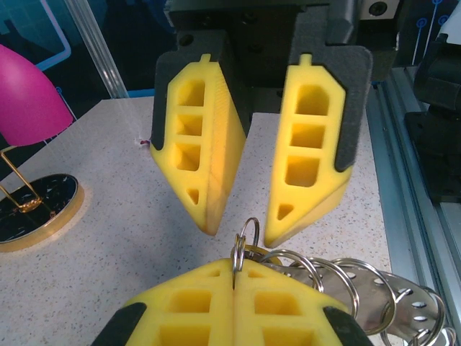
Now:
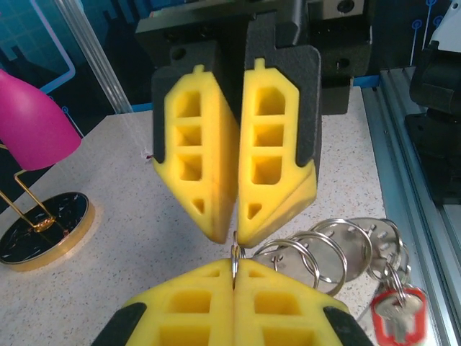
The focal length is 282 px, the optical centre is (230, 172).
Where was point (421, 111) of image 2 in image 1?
[421, 109]
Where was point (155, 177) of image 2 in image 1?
[149, 163]
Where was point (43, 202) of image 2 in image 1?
[31, 183]
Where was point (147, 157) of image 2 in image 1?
[140, 143]
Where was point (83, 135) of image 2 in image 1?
[76, 118]
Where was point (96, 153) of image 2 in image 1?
[89, 136]
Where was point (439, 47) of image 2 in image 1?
[448, 41]
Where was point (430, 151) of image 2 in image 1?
[429, 148]
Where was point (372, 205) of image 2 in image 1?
[368, 200]
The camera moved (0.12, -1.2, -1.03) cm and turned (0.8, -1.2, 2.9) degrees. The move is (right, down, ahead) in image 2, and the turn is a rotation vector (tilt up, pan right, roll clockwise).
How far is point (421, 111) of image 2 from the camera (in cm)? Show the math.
Same point in image 1: (421, 109)
Lens distortion: small
Corrected for the turn = (421, 109) rotated by (-0.8, 1.2, -2.9) degrees = (426, 102)
Shift in y = 102 − 111 = -9 px, too small to triangulate
Depth by eye ≈ 48.2 cm
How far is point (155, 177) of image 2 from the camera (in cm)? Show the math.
Same point in image 1: (149, 163)
Lens distortion: small
Corrected for the turn = (149, 163) rotated by (-0.8, 1.2, -2.9) degrees = (155, 171)
Shift in y = 171 − 177 = -6 px, too small to triangulate
Depth by eye ≈ 52.9 cm
